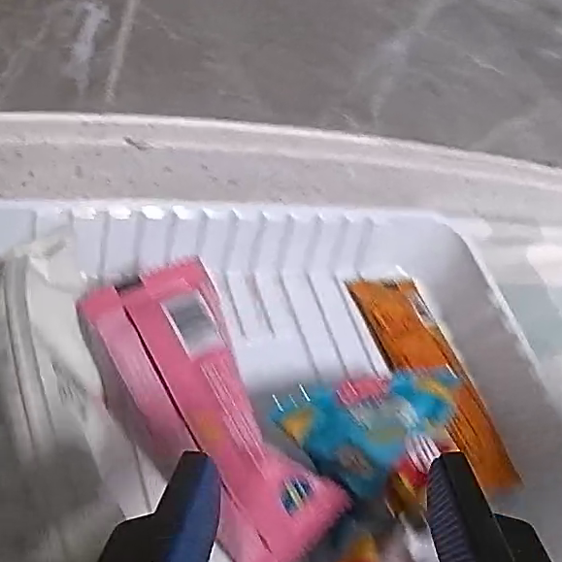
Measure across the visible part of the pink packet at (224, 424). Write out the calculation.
True size ≈ 13.2 cm
Endpoints: (136, 284), (306, 552)
Apparent size = √((306 - 136)² + (552 - 284)²) = 317 px
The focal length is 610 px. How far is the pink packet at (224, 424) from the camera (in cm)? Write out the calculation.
Distance = focal length × true size / apparent size = 610 × 13.2 / 317 = 25.4 cm
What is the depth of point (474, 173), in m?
0.388
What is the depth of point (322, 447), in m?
0.247
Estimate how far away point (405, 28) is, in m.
0.274
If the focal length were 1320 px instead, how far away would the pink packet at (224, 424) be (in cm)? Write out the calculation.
Distance = focal length × true size / apparent size = 1320 × 13.2 / 317 = 55.0 cm
